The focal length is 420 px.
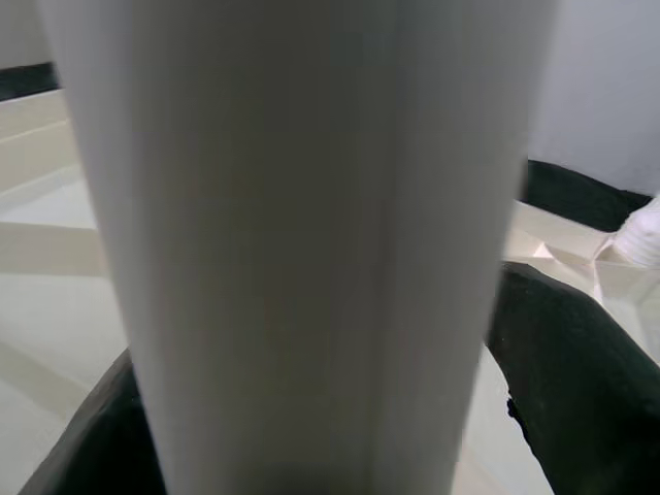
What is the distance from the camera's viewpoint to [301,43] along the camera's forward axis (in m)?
0.04

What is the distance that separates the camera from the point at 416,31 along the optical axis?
53 millimetres

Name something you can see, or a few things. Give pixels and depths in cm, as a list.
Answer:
- leg (298, 248): 5.3 cm

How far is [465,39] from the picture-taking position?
0.232ft

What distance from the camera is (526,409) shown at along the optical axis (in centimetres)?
7.4

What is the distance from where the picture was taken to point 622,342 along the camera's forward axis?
0.06 meters

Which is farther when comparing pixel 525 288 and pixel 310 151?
pixel 525 288

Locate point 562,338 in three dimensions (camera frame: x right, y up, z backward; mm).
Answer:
(37, -15, -67)

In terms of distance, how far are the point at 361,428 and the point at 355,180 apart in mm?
37

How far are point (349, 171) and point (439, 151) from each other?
22 millimetres

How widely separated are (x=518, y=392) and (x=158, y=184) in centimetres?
7.0

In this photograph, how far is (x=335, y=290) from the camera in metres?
0.06

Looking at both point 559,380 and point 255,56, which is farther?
point 559,380

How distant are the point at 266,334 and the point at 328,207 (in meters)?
0.02

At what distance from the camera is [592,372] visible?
0.06 meters

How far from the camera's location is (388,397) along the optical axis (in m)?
0.07

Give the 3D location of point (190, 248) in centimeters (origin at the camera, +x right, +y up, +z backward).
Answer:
(-1.8, -0.1, -5.4)
